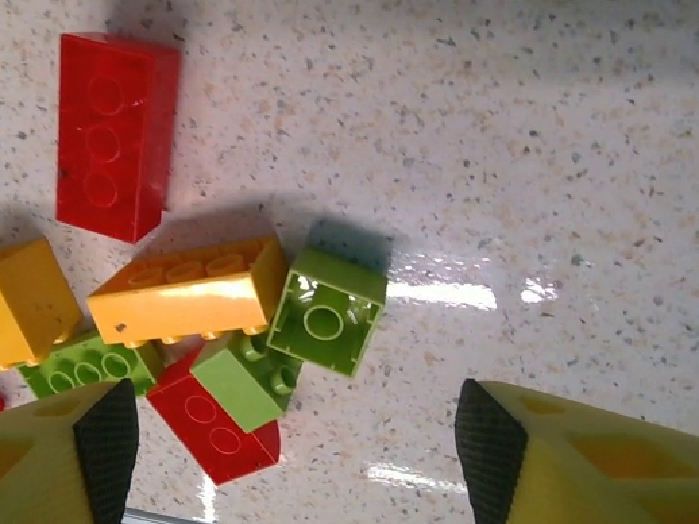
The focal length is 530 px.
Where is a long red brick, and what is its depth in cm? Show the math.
Position in the image: (118, 135)
Edges: (59, 133), (172, 144)
Size in pixels = sqrt((172 - 59)^2 + (144 - 133)^2) = 114 px
Physical size ≈ 3.6 cm
Depth = focal length * physical size / size in pixels = 530 * 3.6 / 114 = 16.7 cm
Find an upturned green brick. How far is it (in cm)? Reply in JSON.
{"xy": [324, 313], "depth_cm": 18.1}
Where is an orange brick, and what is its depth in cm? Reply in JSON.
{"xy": [185, 293], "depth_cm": 17.1}
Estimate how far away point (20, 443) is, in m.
0.07
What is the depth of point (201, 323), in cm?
17.4
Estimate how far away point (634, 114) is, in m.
0.15
